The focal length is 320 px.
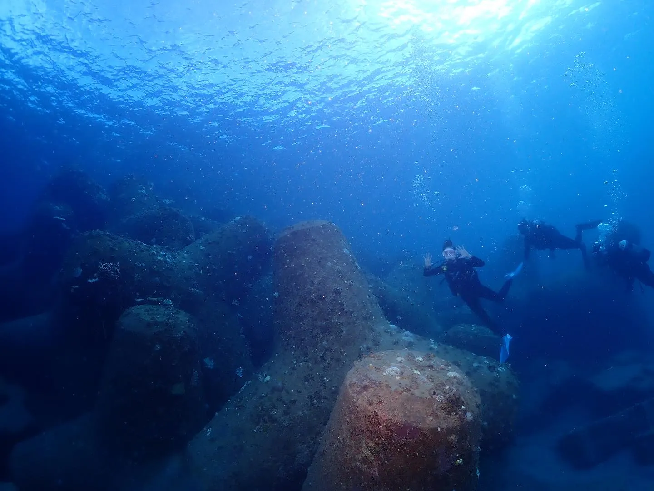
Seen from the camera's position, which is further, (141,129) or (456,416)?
(141,129)

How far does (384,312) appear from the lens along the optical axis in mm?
10211

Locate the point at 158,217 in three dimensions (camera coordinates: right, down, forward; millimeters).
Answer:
(-5407, -881, 10297)

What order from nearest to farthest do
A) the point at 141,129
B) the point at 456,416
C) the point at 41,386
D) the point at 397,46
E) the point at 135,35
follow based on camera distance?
the point at 456,416, the point at 41,386, the point at 135,35, the point at 397,46, the point at 141,129

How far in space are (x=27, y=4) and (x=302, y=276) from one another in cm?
1614

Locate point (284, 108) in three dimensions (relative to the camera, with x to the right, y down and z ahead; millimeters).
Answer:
(-3058, -9936, 23391)

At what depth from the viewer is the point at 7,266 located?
41.9 ft

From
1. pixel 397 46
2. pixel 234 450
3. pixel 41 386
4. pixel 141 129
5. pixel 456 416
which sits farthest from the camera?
pixel 141 129

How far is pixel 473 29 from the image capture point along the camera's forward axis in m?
18.3

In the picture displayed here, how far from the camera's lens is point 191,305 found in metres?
7.48

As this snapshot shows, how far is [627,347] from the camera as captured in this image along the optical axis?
10516mm

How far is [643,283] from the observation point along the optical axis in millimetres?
10094

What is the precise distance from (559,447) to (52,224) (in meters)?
17.9

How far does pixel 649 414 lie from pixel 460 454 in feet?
25.5

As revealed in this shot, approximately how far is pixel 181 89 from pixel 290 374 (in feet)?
62.6

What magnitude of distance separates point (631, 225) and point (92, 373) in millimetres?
19866

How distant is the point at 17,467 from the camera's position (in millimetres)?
5246

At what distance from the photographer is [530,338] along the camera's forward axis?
1119 centimetres

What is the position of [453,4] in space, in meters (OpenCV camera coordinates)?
(6.18, -11.79, 15.76)

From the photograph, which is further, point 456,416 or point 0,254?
point 0,254

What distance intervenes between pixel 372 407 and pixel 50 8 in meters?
18.8

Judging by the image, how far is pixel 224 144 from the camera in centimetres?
2780

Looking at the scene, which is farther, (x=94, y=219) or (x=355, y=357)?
(x=94, y=219)
